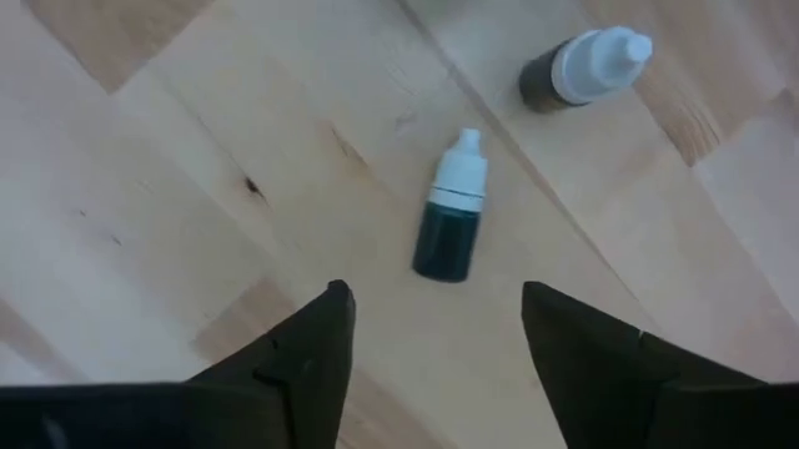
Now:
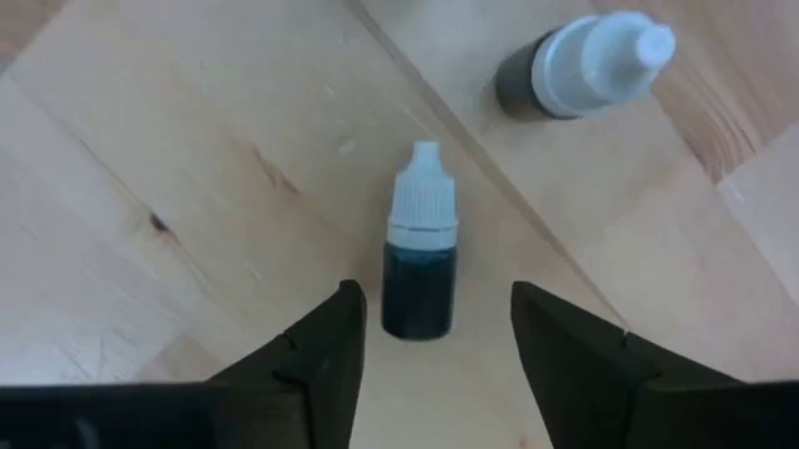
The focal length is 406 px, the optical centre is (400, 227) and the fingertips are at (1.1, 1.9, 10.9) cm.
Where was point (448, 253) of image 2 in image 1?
[475, 214]
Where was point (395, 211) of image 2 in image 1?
[438, 178]
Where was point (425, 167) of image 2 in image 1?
[466, 148]
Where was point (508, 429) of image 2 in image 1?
[518, 365]
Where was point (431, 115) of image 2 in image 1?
[469, 106]
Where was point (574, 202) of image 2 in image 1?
[579, 177]
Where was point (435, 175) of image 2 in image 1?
[473, 154]
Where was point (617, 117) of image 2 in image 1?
[611, 108]
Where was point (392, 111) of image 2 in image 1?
[440, 102]
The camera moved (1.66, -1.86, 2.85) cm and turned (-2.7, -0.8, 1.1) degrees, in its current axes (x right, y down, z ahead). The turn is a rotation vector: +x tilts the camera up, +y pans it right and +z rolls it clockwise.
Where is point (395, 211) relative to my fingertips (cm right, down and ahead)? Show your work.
In image 1: (438, 178)
Lens distortion: small
With the camera's turn undone = (438, 178) rotated by (2.7, 0.8, -1.1) degrees = (443, 158)
Disparity in y = 158 - 211 = -53 px
Pixels from centre = 158 - 227 = -69 px
Depth = (focal length * move down - pixels from centre * move ahead) / disparity = (406 * (-1.86) - (-69) * 2.85) / (-53) = (-755.16 - (-196.65)) / (-53) = -558.51 / (-53) = 10.5 cm
Right of the camera = (x - centre x) * depth / focal length = (395 - 400) * 10.5 / 406 = -0.1 cm
Down from the camera = (y - centre y) * depth / focal length = (211 - 227) * 10.5 / 406 = -0.4 cm
Offset = (right, down, depth) - fingertips = (-0.1, -0.4, 10.5) - (1.1, 1.9, 10.9) = (-1.2, -2.3, -0.4) cm
If I closed now, would that point be between the fingertips? no
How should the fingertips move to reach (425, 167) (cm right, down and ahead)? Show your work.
In image 1: (466, 148)
Lens distortion: small
With the camera's turn undone = (466, 148) rotated by (2.7, 0.8, -1.1) degrees = (471, 126)
Disparity in x = 471 - 425 = 46 px
Pixels from centre = 471 - 400 = 71 px
Depth = (focal length * move right - pixels from centre * move ahead) / disparity = (406 * 1.66 - 71 * 2.85) / 46 = (673.96 - 202.35) / 46 = 471.61 / 46 = 10.3 cm
Right of the camera = (x - centre x) * depth / focal length = (425 - 400) * 10.3 / 406 = 0.6 cm
Down from the camera = (y - centre y) * depth / focal length = (167 - 227) * 10.3 / 406 = -1.5 cm
Offset = (right, down, depth) - fingertips = (0.6, -1.5, 10.3) - (1.1, 1.9, 10.9) = (-0.5, -3.4, -0.6) cm
If I closed now, would that point be between the fingertips? no
